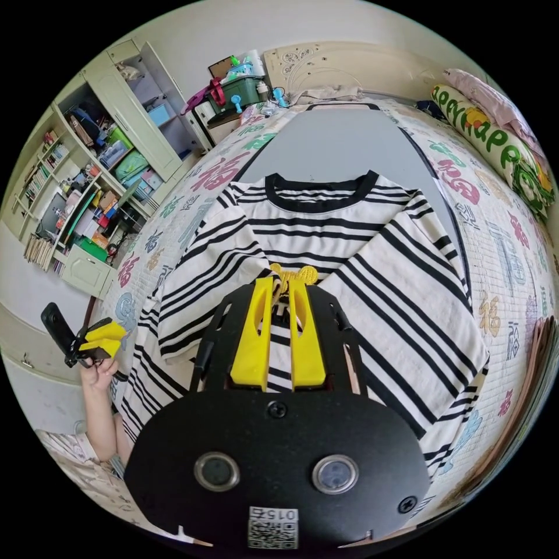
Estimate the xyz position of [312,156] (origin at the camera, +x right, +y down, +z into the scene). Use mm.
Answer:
(91, -323, 348)

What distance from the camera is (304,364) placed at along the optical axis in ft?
0.210

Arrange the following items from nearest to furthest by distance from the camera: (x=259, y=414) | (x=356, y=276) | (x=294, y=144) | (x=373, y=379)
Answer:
(x=259, y=414) → (x=373, y=379) → (x=356, y=276) → (x=294, y=144)

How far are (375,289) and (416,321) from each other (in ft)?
0.214

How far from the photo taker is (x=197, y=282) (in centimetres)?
27.5

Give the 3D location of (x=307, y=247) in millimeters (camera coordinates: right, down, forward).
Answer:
(45, -53, 237)

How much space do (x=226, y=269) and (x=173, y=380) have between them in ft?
0.713

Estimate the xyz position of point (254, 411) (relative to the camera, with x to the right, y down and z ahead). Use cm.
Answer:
(-0.7, 4.1, 4.4)

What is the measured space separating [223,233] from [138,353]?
1.094 feet

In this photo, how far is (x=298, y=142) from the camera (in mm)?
410

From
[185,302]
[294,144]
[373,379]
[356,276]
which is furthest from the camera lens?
[294,144]

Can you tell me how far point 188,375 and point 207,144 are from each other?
229.8cm

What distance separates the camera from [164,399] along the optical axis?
21.3 cm

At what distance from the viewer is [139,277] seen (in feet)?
1.268

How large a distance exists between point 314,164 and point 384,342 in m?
0.389

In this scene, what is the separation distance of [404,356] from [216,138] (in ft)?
6.776

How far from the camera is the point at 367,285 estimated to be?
0.187 meters

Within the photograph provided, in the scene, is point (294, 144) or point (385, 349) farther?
point (294, 144)

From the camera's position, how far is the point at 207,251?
0.969 feet

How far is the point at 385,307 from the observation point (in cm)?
17.1

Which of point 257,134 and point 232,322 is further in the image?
point 257,134

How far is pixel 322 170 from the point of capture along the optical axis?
309 millimetres

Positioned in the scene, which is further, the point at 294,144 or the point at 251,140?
the point at 251,140
